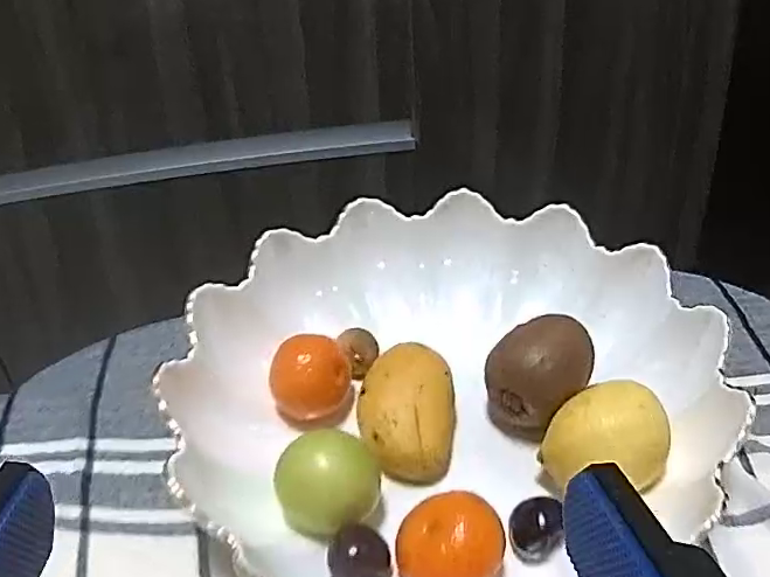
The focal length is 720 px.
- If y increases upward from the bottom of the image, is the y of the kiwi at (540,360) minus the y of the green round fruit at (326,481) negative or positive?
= positive
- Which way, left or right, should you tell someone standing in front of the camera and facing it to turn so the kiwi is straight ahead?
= left
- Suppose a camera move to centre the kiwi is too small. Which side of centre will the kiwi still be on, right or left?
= right
